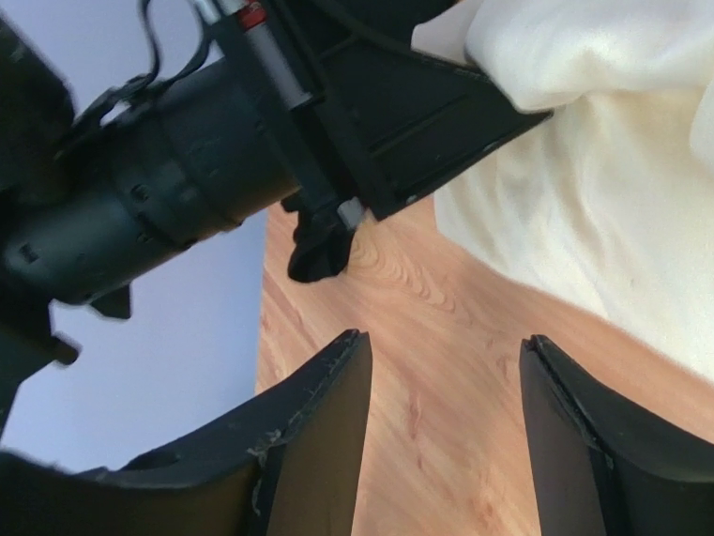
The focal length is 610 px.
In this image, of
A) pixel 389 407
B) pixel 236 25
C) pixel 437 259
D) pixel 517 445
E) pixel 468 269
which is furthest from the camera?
pixel 389 407

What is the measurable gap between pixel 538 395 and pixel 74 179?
0.186 meters

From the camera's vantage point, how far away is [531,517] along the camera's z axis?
1.073ft

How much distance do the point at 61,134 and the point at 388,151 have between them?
0.365 ft

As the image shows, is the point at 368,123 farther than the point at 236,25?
Yes

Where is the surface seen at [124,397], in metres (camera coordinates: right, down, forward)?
(-0.279, 0.158, 0.782)

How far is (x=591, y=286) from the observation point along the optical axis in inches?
10.42

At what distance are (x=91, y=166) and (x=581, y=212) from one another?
196 mm

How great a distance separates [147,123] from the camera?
227mm

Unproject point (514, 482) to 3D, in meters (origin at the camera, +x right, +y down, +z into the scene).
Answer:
(0.091, 0.123, 0.337)

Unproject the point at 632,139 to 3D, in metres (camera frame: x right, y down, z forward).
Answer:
(0.113, -0.053, 0.236)

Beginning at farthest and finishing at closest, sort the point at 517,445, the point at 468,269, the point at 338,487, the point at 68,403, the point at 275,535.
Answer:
the point at 68,403 > the point at 468,269 > the point at 517,445 > the point at 338,487 > the point at 275,535

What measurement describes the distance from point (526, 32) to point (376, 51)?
0.056 meters

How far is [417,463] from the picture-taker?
0.434 metres

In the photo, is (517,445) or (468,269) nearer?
(517,445)

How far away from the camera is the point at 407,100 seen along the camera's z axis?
232mm

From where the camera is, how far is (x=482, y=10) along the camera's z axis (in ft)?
0.794

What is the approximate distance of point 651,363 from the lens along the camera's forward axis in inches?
9.84

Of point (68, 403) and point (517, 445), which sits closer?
point (517, 445)

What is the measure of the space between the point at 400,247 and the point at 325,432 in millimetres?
339

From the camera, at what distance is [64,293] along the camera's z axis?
0.244 metres

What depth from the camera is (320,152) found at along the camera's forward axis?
0.223 meters

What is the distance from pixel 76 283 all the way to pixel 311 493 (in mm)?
179
